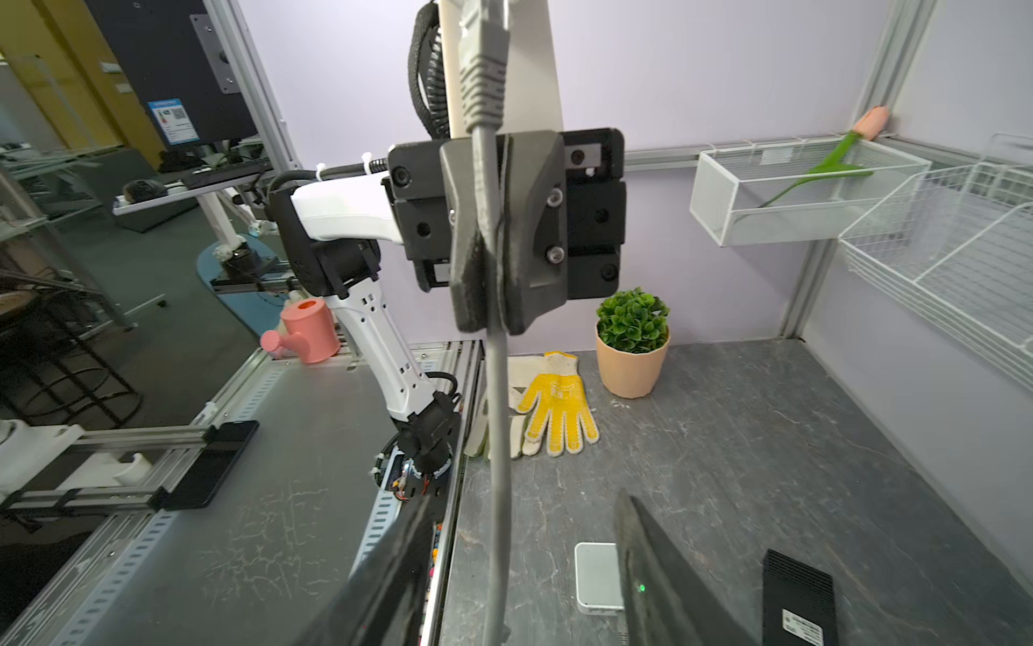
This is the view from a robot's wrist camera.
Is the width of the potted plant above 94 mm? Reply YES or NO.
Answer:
YES
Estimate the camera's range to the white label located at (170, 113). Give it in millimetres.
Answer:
659
